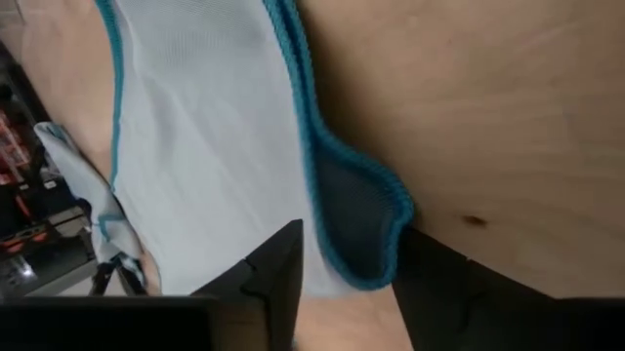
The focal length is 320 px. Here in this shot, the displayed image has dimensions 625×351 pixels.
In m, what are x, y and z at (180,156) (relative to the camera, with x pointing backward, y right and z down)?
(-0.181, -0.077, -0.012)

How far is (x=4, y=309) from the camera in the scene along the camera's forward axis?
0.113 ft

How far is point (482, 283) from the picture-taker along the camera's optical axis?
0.062m

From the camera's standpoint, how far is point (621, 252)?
6.6 centimetres

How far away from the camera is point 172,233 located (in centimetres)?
23.8

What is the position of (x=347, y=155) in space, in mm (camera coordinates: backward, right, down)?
(-94, 10, -7)

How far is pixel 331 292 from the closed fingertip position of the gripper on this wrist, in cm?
4.0

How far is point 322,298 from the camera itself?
5.61 inches

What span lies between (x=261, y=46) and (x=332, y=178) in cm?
5.2

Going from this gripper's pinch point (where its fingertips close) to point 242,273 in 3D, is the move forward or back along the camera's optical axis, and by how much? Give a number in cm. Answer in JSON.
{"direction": "back", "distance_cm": 4.3}

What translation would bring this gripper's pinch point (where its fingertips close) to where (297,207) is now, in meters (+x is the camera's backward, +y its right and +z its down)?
(-0.018, -0.017, -0.007)

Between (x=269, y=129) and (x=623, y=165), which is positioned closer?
(x=623, y=165)

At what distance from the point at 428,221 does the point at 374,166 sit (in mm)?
22

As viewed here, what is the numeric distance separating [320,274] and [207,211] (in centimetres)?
8.6

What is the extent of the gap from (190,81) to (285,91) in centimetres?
6.2

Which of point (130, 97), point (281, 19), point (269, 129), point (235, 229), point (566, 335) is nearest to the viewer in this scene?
point (566, 335)

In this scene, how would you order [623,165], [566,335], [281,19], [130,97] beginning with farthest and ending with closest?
[130,97], [281,19], [623,165], [566,335]

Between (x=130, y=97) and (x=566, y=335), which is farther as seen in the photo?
(x=130, y=97)

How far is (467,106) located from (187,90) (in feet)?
0.412

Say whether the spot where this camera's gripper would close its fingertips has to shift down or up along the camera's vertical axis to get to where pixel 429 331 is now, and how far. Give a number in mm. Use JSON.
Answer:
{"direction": "down", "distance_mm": 18}

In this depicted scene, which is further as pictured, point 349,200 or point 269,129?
point 269,129

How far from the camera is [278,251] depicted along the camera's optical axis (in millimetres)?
78

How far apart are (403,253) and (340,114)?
0.044 m

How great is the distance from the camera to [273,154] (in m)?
0.125

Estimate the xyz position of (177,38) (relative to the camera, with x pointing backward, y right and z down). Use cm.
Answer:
(-13.7, -5.9, -6.1)

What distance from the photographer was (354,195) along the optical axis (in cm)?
9.9

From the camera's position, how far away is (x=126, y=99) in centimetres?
20.8
